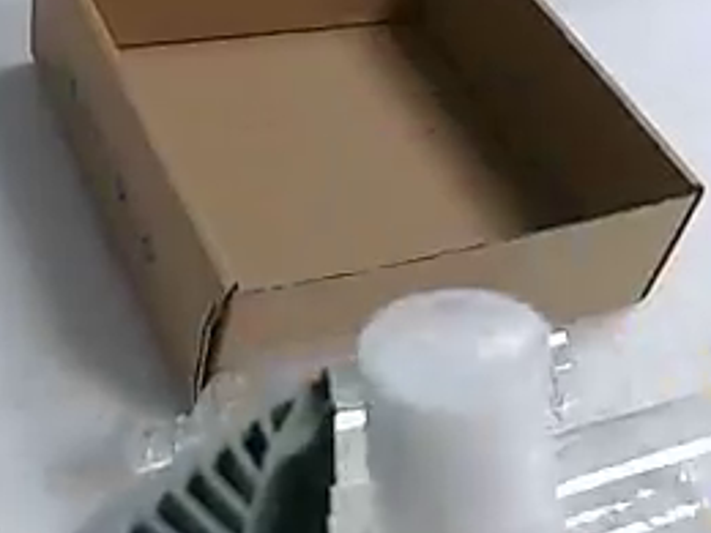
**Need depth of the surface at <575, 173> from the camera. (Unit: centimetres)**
approx. 38.3 centimetres

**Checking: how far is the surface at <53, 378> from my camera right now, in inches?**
approx. 12.8 inches

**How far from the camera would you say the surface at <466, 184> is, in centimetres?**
approx. 39.9 centimetres

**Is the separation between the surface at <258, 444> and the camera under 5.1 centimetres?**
no

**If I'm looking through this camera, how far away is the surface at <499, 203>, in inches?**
approx. 15.5 inches

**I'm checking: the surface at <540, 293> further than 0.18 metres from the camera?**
yes

